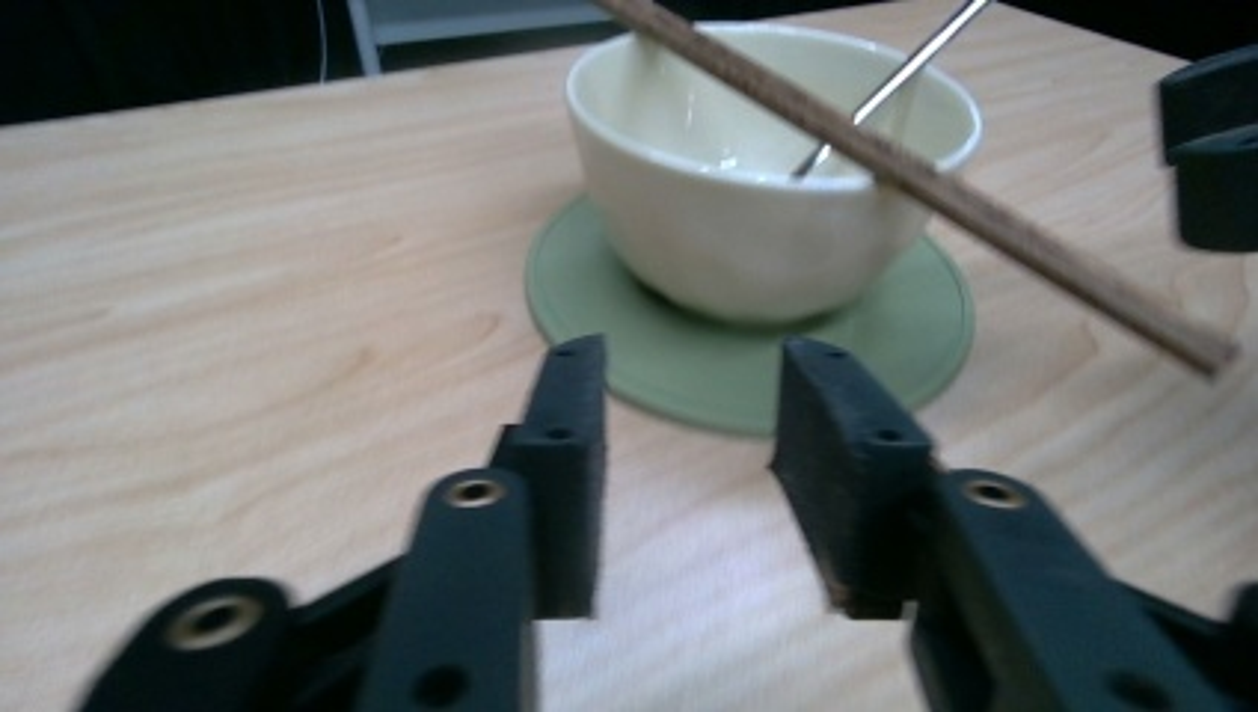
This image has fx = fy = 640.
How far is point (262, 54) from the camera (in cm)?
145.3
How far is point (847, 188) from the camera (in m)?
0.15
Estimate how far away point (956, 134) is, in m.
0.19
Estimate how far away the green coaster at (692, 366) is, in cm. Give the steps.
Real size ≈ 14.7 cm
Edge pixels: (528, 301), (965, 351)
Apparent size = √((965 − 528)² + (351 − 301)²) = 440 px
Depth = focal length × real size ÷ apparent size = 640 × 14.7 ÷ 440 = 21.4 cm
